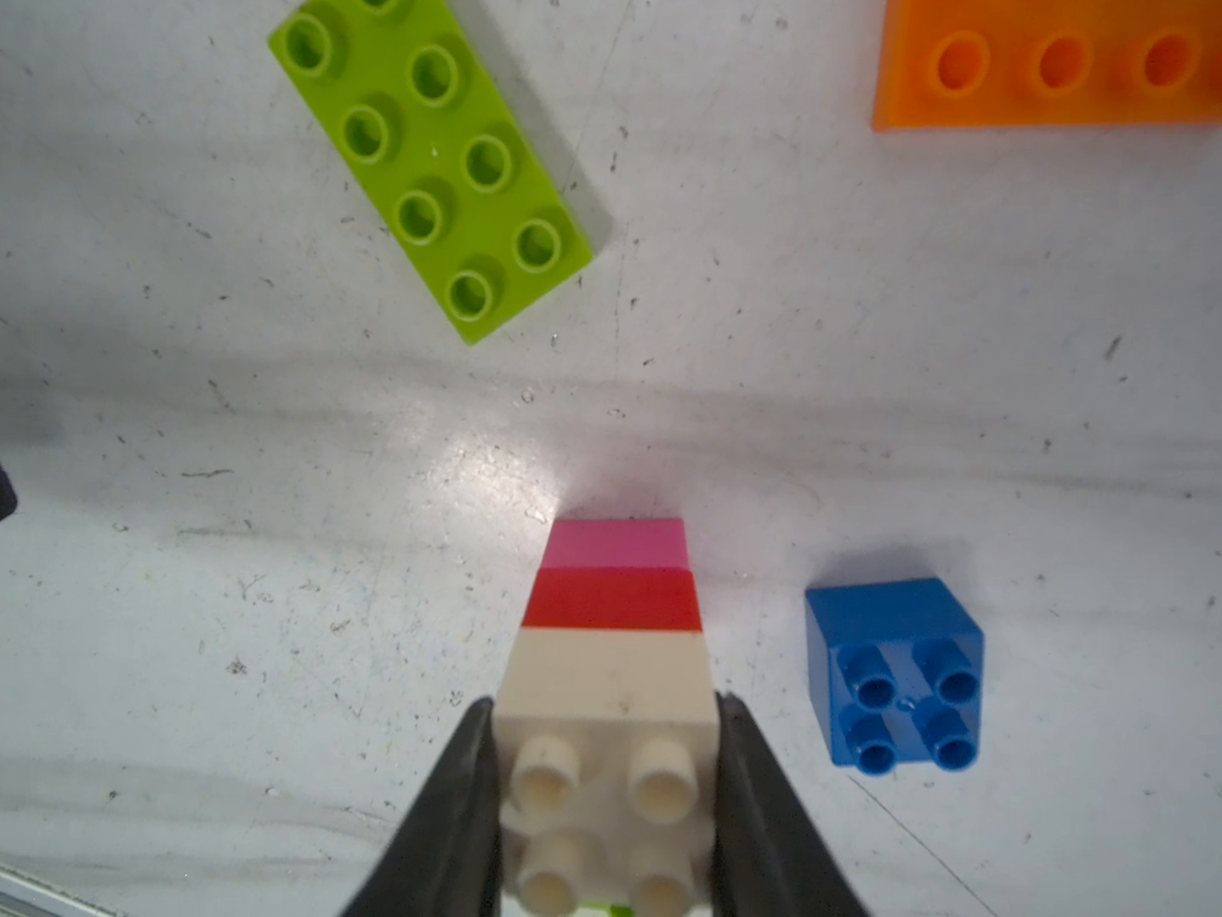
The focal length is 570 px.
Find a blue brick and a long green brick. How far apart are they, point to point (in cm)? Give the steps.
Blue brick: pixel (895, 672), depth ≈ 12.0 cm
Long green brick: pixel (431, 136), depth ≈ 10.7 cm
Gap across the image ≈ 13.6 cm
Depth gap = 12.0 - 10.7 = 1.3 cm
Straight-line distance = sqrt(gap across the image^2 + depth gap^2) = sqrt(13.6^2 + 1.3^2) = 13.7 cm
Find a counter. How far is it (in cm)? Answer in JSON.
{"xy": [167, 646], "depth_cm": 15.5}
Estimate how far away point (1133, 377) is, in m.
0.119
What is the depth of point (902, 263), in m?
0.116
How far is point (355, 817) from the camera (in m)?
0.167
